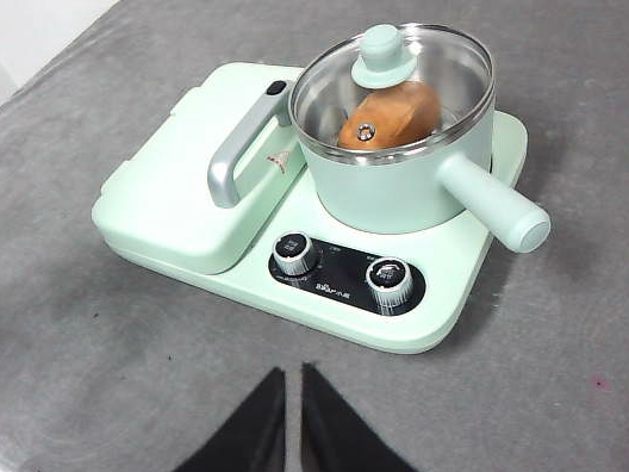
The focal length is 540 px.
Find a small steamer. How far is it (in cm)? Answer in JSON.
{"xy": [399, 174], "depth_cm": 38.4}
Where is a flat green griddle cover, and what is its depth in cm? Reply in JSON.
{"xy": [198, 174], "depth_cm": 50.1}
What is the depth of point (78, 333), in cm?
54.2
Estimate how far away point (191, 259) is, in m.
0.458
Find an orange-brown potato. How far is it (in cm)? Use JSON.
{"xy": [392, 117], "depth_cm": 40.2}
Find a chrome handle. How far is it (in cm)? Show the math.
Pixel: (240, 150)
Endpoints: (212, 198), (289, 81)
Span in the image = √((289 − 212)² + (198 − 81)²) = 140 px
Real span ≈ 12.9 cm
Distance = focal length × real span ÷ span in the image = 540 × 12.9 ÷ 140 = 49.8 cm
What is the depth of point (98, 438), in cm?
46.2
